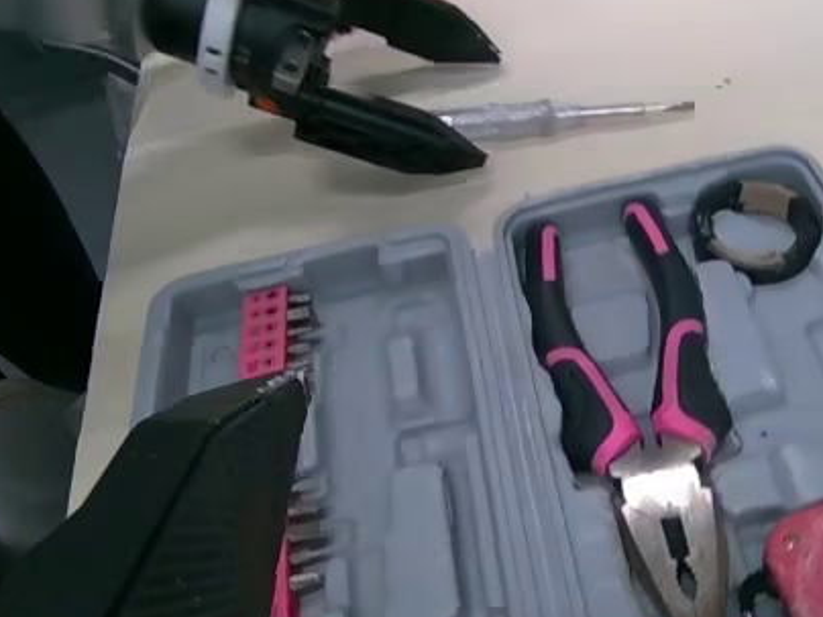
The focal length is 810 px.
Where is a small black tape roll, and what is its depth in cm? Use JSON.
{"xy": [769, 200], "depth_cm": 28.6}
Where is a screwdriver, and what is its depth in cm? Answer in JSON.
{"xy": [542, 119], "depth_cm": 35.0}
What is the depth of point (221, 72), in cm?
30.5
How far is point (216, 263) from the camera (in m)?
0.33
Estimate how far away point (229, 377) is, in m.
0.28
